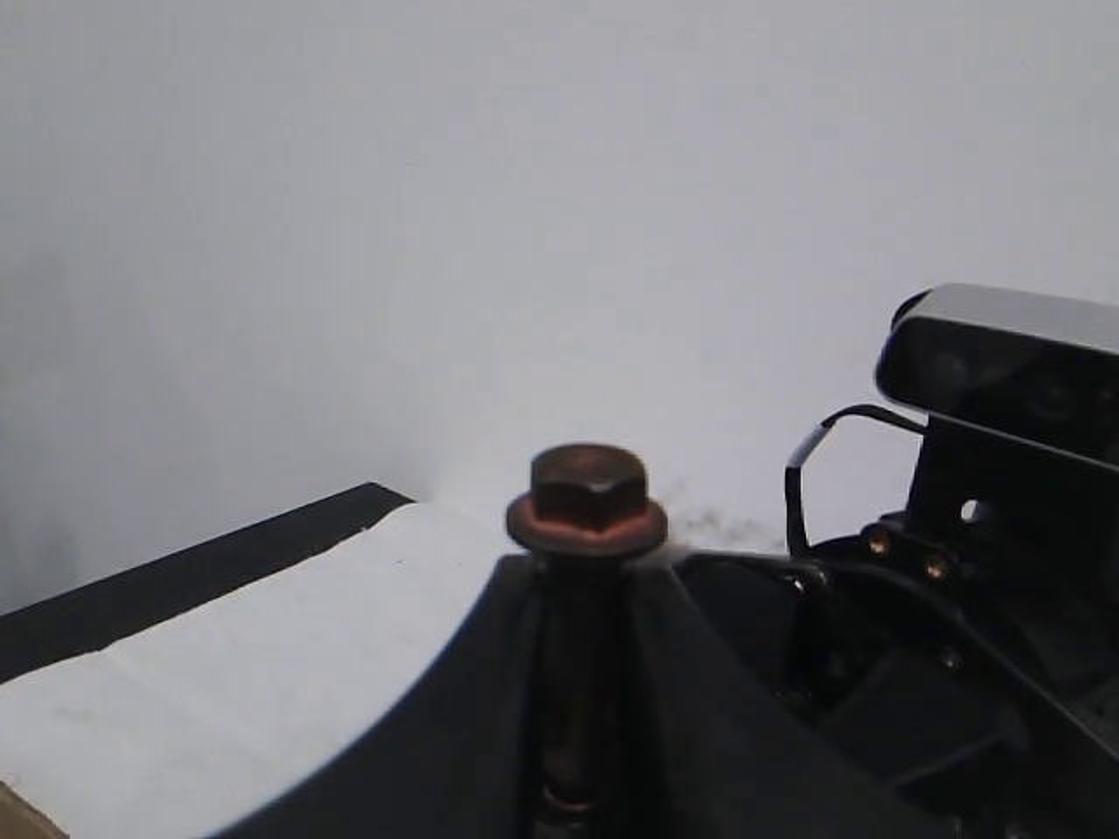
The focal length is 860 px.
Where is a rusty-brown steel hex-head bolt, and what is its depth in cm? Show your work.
Location: (586, 500)
Opposite edges: (517, 498), (658, 503)
Apparent span = sqrt((658 - 517)**2 + (503 - 498)**2) = 141 px
True span ~ 1.9 cm
Depth = focal length * true span / apparent span = 860 * 1.9 / 141 = 11.6 cm
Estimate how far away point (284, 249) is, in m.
0.84
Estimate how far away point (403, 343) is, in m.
0.81
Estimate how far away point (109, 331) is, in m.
0.97
